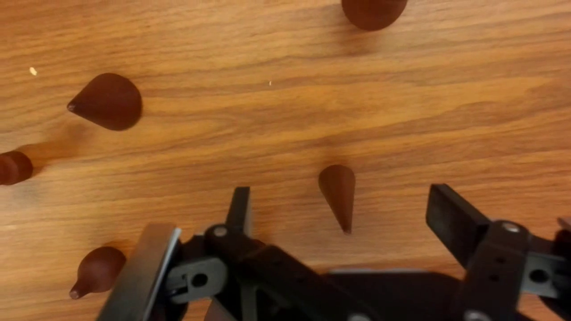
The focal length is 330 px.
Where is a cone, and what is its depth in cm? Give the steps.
Location: (108, 103)
Opposite edges: (97, 124), (120, 76)
Size in pixels = sqrt((120 - 97)^2 + (124 - 76)^2) = 53 px
Physical size ≈ 3.6 cm
Distance = focal length * physical size / size in pixels = 330 * 3.6 / 53 = 22.4 cm
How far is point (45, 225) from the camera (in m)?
0.263
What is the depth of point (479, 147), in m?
0.210
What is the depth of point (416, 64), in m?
0.202
